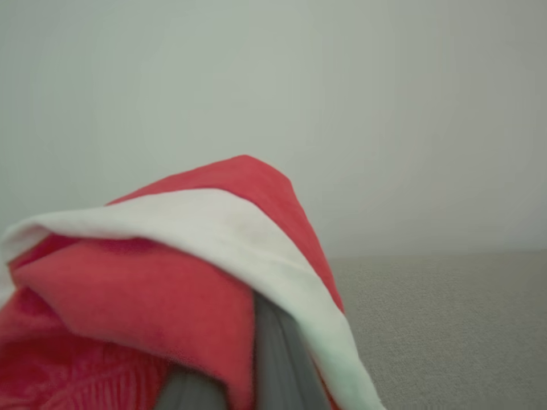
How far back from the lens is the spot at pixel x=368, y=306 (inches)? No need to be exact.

14 inches

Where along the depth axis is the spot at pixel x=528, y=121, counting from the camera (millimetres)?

708 millimetres

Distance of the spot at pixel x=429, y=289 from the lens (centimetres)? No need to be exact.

39 centimetres

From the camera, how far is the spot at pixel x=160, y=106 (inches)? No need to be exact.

23 inches

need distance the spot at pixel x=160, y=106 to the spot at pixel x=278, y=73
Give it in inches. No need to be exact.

10 inches

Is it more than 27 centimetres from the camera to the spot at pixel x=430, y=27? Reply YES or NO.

YES

